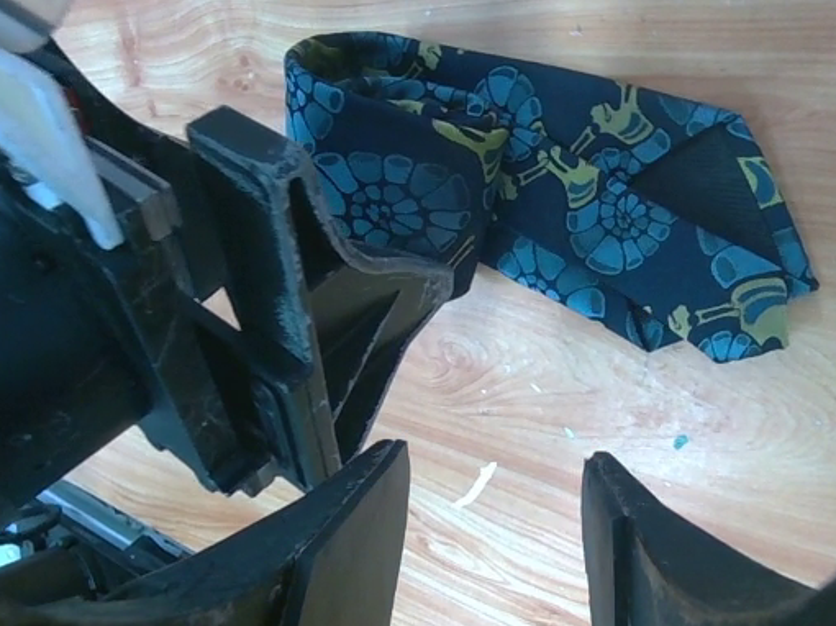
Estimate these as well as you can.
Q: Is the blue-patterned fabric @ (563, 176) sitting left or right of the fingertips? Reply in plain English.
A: For alignment with the blue-patterned fabric @ (563, 176), the direction of travel is right.
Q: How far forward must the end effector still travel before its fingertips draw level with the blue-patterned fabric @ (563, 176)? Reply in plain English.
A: Along the tool axis, the blue-patterned fabric @ (563, 176) sits beyond the tool tip by 11.7 cm.
